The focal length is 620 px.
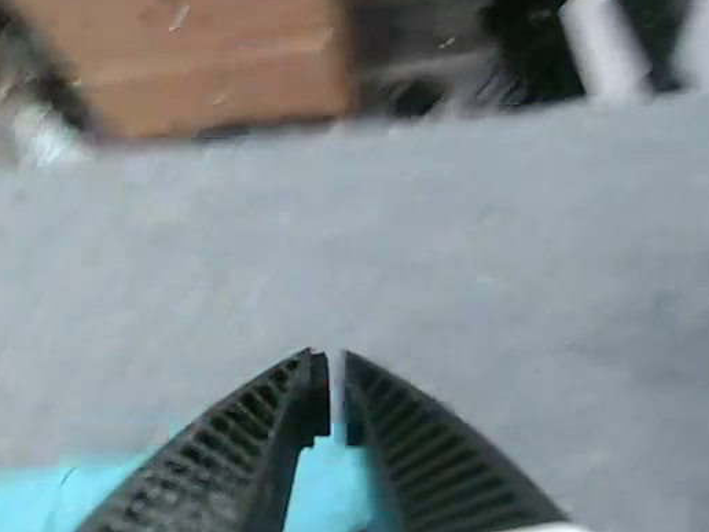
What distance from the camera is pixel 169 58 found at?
1.19m

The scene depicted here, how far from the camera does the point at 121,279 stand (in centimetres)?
36.3

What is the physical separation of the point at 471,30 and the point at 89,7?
2.381 feet

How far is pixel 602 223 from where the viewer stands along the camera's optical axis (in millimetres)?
296

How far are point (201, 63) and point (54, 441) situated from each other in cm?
100.3

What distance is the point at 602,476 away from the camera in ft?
0.86

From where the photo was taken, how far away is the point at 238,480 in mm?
92

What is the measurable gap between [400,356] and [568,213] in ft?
0.35

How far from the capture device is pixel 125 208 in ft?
1.25

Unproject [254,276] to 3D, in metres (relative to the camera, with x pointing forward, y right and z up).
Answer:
(0.339, -0.054, -0.006)

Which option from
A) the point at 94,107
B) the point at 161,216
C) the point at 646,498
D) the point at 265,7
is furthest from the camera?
the point at 94,107

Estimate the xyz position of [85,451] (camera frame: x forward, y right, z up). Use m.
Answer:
(0.332, -0.142, -0.098)

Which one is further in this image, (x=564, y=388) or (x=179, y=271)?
(x=179, y=271)

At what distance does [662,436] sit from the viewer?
0.854ft

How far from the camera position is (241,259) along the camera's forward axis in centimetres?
34.6

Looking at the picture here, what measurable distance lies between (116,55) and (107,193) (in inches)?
36.21

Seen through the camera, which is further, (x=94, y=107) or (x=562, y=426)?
(x=94, y=107)

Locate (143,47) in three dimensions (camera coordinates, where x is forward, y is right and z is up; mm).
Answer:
(1165, -392, 406)

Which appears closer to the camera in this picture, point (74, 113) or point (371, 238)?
point (371, 238)

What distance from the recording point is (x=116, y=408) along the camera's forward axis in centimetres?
33.7

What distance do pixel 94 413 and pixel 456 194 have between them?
227mm

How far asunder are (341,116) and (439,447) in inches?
50.30

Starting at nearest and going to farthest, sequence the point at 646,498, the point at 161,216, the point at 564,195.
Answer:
1. the point at 646,498
2. the point at 564,195
3. the point at 161,216
